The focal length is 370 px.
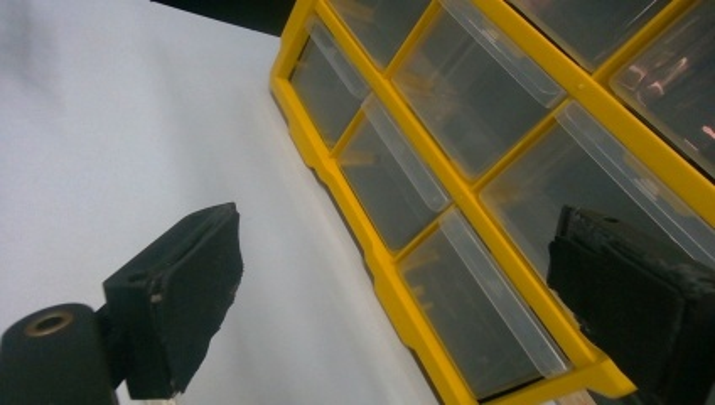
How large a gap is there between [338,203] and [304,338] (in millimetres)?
132

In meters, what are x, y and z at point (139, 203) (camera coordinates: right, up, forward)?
(-0.148, 0.000, 0.249)

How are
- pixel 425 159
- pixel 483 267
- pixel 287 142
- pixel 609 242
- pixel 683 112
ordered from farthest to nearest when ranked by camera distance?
pixel 287 142 → pixel 425 159 → pixel 483 267 → pixel 683 112 → pixel 609 242

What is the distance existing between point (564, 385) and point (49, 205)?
0.319m

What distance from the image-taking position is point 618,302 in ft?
0.235

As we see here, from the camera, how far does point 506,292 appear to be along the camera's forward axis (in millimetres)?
229

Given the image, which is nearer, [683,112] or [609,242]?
[609,242]

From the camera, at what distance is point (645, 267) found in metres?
0.066

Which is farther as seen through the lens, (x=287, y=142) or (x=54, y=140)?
(x=287, y=142)

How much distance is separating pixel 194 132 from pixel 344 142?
132 mm

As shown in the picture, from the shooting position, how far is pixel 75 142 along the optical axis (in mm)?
252

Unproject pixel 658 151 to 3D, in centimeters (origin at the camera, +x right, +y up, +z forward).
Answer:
(14.4, 2.5, 17.2)

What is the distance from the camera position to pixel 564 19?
0.205m

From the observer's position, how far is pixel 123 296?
60 mm

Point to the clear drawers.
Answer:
[422, 169]

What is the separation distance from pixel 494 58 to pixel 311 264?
0.197 meters

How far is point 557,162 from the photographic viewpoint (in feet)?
0.689

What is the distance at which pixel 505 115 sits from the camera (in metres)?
0.231
